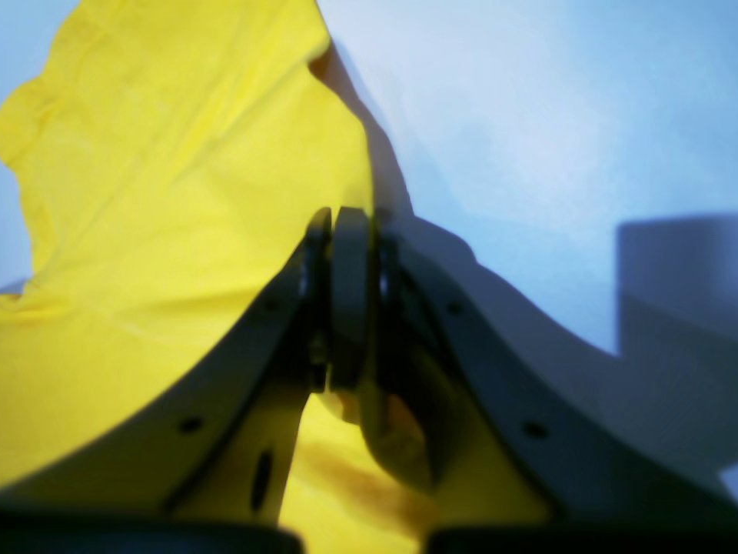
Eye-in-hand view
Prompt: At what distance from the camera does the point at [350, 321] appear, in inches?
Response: 3.5 in

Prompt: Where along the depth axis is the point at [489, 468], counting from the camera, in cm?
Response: 6.0 cm

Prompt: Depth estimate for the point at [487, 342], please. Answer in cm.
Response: 7.4 cm

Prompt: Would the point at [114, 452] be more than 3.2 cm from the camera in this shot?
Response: yep

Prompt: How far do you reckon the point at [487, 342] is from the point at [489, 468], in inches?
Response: 0.8 in

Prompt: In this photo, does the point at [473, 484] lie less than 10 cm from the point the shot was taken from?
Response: yep

